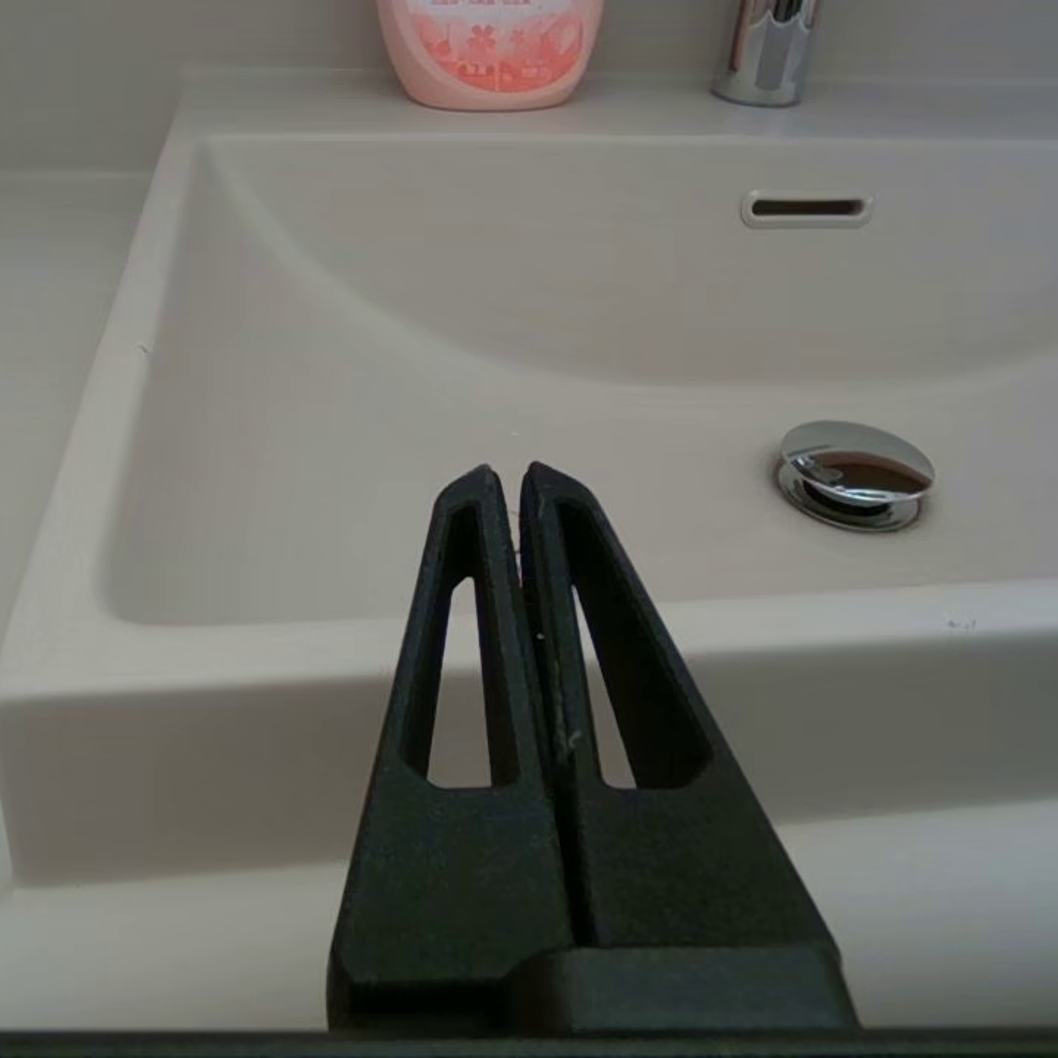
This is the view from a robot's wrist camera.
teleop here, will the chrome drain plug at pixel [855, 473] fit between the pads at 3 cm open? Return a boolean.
False
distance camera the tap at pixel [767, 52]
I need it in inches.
About 18.9 in
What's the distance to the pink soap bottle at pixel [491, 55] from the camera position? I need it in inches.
About 17.6 in
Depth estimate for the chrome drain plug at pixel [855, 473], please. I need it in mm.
About 416 mm
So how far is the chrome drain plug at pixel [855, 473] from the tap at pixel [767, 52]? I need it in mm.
About 229 mm
